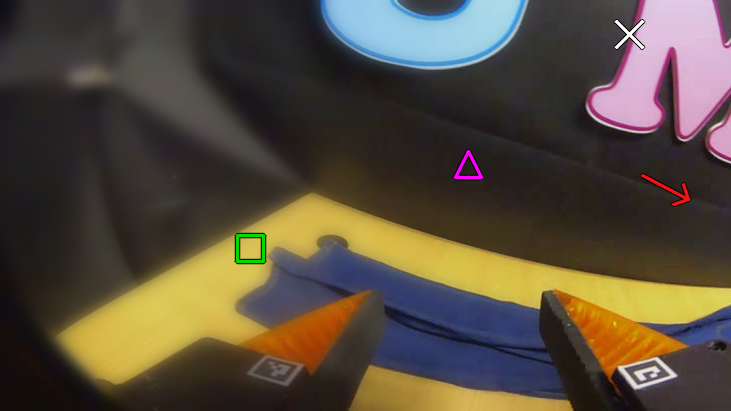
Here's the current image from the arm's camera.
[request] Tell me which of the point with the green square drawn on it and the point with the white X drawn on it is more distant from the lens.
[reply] the point with the green square drawn on it
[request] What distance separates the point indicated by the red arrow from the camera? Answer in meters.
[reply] 0.319 m
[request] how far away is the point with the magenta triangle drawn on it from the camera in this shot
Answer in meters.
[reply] 0.452 m
